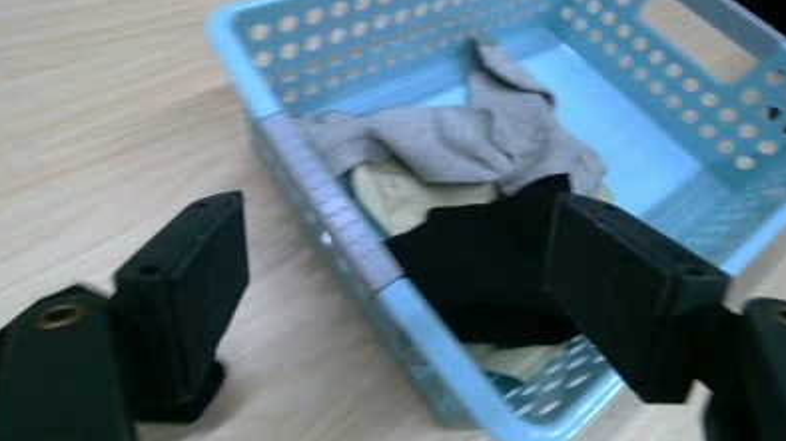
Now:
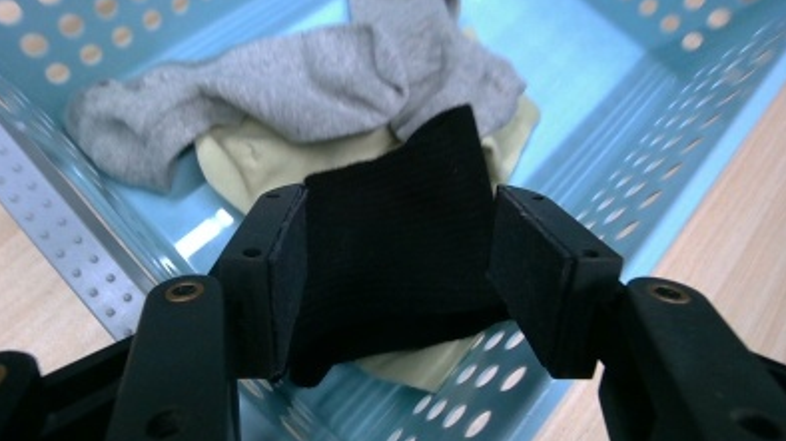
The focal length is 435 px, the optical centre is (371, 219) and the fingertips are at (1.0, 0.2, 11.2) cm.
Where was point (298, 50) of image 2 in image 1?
[430, 119]
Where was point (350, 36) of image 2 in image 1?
[470, 115]
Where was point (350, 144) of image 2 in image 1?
[465, 191]
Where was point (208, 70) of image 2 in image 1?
[368, 120]
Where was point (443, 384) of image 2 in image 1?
[533, 377]
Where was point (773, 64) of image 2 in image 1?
out of view
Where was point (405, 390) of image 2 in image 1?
[503, 377]
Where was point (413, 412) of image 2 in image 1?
[509, 395]
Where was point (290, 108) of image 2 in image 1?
[429, 156]
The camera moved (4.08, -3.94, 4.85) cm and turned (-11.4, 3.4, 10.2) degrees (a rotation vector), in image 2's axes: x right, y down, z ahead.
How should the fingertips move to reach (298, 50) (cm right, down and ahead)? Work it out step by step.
Match in image 1: (430, 119)
Lens distortion: small
Corrected for the turn = (430, 119) rotated by (11.4, -3.4, -10.2) degrees = (379, 16)
Disparity in x = 379 - 298 = 81 px
Pixels from centre = 379 - 371 = 8 px
Depth = (focal length * move right - pixels from centre * move ahead) / disparity = (435 * 4.08 - 8 * 4.85) / 81 = (1774.8 - 38.8) / 81 = 1736 / 81 = 21.4 cm
Right of the camera = (x - centre x) * depth / focal length = (298 - 371) * 21.4 / 435 = -3.6 cm
Down from the camera = (y - centre y) * depth / focal length = (50 - 219) * 21.4 / 435 = -8.3 cm
Offset = (right, down, depth) - fingertips = (-3.6, -8.3, 21.4) - (1.0, 0.2, 11.2) = (-4.6, -8.5, 10.2) cm
Is that point where the fingertips would close? no
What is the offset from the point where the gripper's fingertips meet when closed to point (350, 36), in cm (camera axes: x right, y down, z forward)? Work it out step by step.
Match in image 1: (470, 115)
Lens distortion: small
Corrected for the turn = (470, 115) rotated by (11.4, -3.4, -10.2) degrees = (420, 5)
Disparity in x = 420 - 350 = 70 px
Pixels from centre = 420 - 371 = 49 px
Depth = (focal length * move right - pixels from centre * move ahead) / disparity = (435 * 4.08 - 49 * 4.85) / 70 = (1774.8 - 237.65) / 70 = 1537.15 / 70 = 22.0 cm
Right of the camera = (x - centre x) * depth / focal length = (350 - 371) * 22.0 / 435 = -1.1 cm
Down from the camera = (y - centre y) * depth / focal length = (36 - 219) * 22.0 / 435 = -9.3 cm
Offset = (right, down, depth) - fingertips = (-1.1, -9.3, 22.0) - (1.0, 0.2, 11.2) = (-2.1, -9.5, 10.8) cm
Is that point where the fingertips would close? no
